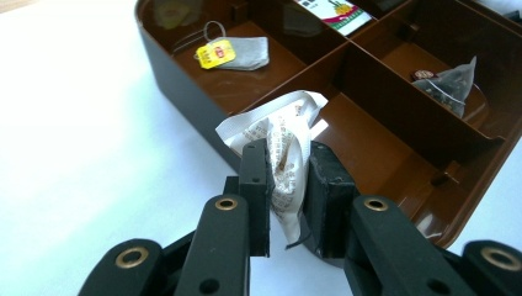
[request] To bring the camera into contact with one of the yellow tag at (216,53) or the white printed sachet at (280,121), which needs less travel?
[reply] The white printed sachet.
[request] Suppose the white printed sachet at (280,121) were placed in the yellow tag at (216,53)'s spot. Would it appear smaller in the camera image than it does now?
[reply] Yes.
